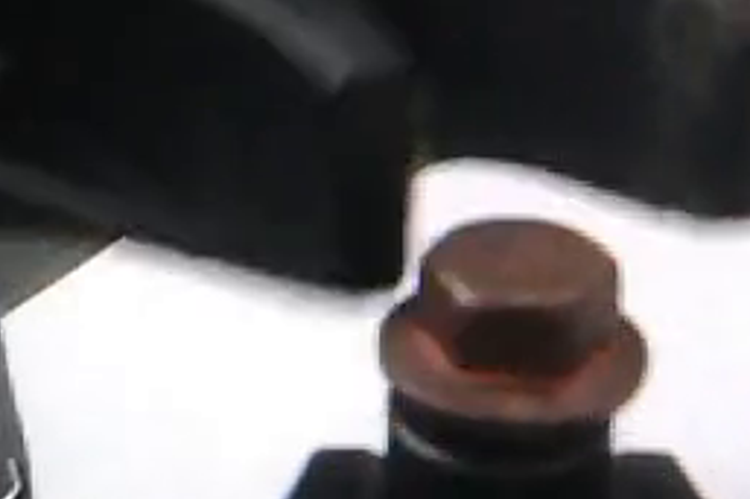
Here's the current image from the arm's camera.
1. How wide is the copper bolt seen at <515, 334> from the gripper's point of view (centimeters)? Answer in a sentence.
Measured across, the copper bolt seen at <515, 334> comes to 1.8cm.
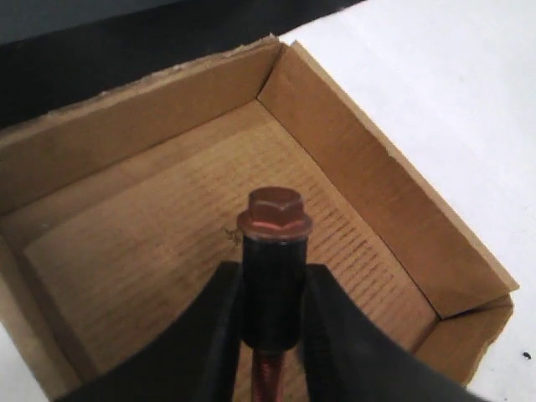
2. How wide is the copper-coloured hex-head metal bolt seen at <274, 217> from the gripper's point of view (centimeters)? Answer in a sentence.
Measured across, the copper-coloured hex-head metal bolt seen at <274, 217> comes to 1.7cm.
